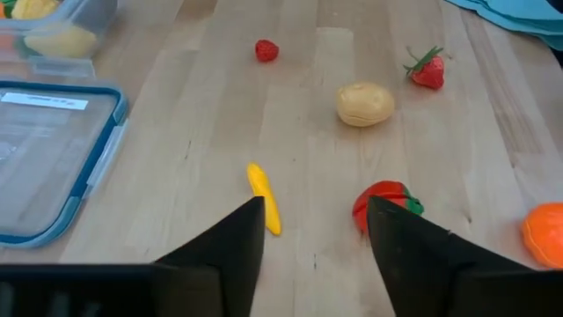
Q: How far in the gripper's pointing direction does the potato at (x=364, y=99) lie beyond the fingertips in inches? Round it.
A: 6 inches.
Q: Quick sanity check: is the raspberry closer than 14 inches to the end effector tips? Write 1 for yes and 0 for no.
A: 1
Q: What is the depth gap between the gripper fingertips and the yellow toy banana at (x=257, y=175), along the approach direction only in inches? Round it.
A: 5 inches.
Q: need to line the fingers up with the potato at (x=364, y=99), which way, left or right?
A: Right.
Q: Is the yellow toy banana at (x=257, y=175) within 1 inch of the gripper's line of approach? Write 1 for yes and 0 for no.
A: 0
